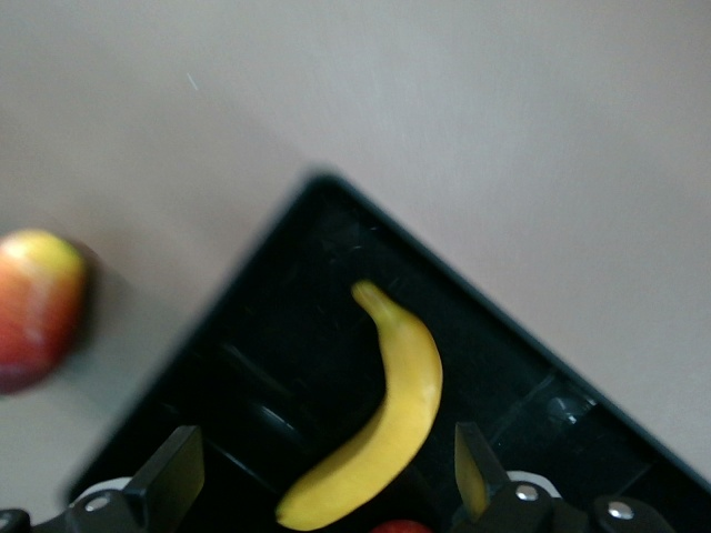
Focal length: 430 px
**Question:** If a tag for the gripper must sit beside it facing the small round red-and-yellow streaked apple at (42, 269), should it go on the gripper's right or left side?
**Answer:** Left.

**Question:** Cropping away the upper part of the picture bit by bit, which of the small round red-and-yellow streaked apple at (42, 269) or the banana at (347, 480) is the last to remain?
**Answer:** The banana.

**Question:** If you crop this photo from the bottom edge upward, is the banana at (347, 480) the last of the two to be cut away, compared with the small round red-and-yellow streaked apple at (42, 269)?
**Answer:** No.

**Question:** To centre the small round red-and-yellow streaked apple at (42, 269), which direction would be productive to pan, right or left?
**Answer:** Left.

